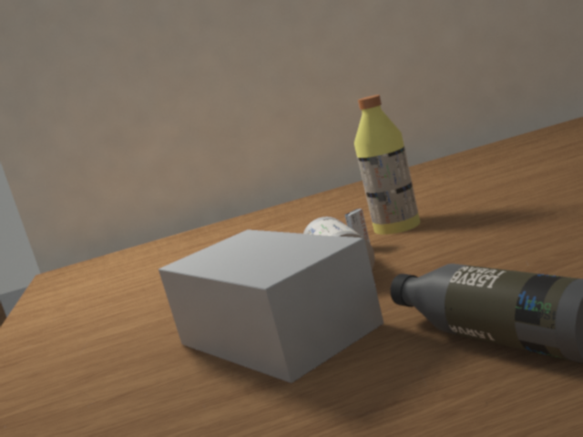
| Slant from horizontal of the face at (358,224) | 90 degrees |
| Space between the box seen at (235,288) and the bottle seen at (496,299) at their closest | 1.5 cm |
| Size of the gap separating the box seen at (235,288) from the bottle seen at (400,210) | 21.9 cm |
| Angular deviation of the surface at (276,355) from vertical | 0 degrees |
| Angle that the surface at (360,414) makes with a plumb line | 90 degrees |
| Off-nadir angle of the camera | 77 degrees |
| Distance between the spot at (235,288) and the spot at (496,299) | 21.8 cm |
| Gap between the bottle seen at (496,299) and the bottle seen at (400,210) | 27.4 cm |
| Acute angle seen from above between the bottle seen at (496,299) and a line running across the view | 52 degrees |
